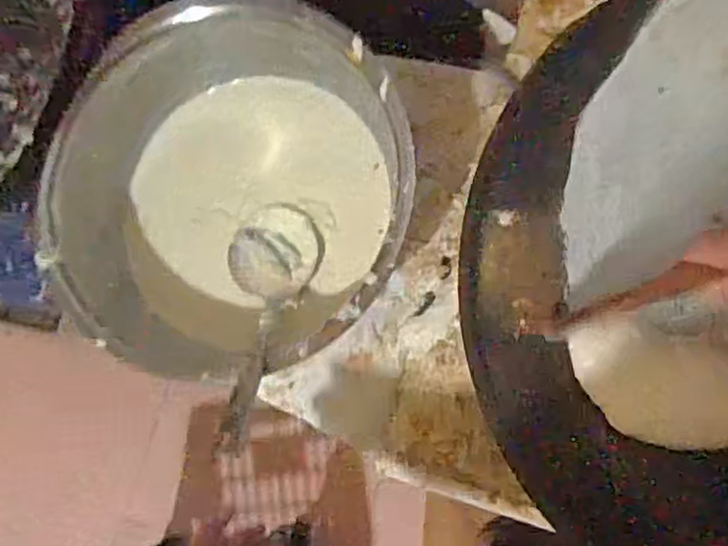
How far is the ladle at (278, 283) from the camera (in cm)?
75.6
